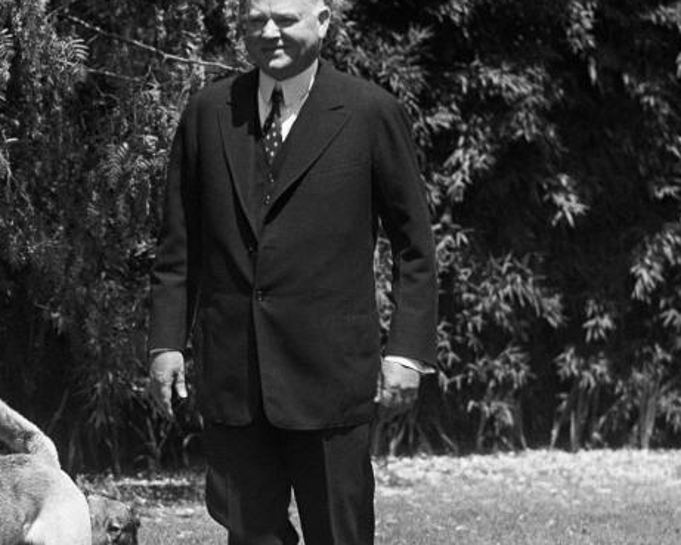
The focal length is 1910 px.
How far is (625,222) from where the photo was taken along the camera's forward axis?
49.0ft

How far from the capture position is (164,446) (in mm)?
13486

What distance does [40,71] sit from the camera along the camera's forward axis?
1057 centimetres

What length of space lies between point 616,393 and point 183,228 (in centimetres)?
951

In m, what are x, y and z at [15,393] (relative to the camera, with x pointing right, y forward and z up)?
(-2.14, 12.48, -0.79)

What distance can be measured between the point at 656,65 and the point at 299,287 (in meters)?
9.51

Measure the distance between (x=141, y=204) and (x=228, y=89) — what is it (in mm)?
5426

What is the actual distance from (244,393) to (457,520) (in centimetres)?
573

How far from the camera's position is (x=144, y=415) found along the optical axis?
1314 cm

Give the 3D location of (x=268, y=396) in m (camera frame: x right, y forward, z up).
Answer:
(-0.21, 5.68, -0.37)

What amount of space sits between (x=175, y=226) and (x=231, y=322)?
1.21 ft

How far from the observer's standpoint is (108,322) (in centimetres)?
1137

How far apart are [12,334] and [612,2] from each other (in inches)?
211

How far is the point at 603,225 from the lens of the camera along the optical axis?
1491 cm

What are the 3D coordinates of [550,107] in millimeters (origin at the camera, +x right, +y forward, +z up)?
(1553, 14465, 1225)

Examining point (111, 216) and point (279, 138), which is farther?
point (111, 216)

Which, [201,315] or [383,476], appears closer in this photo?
[201,315]

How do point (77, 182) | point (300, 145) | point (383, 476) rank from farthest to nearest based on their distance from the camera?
1. point (383, 476)
2. point (77, 182)
3. point (300, 145)

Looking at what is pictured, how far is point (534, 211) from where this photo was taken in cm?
1458

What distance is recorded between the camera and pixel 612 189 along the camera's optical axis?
14832 mm

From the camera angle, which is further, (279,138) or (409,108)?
(409,108)

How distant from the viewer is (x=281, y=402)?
18.7ft

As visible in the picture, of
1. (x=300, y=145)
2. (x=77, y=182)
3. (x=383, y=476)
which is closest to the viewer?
(x=300, y=145)
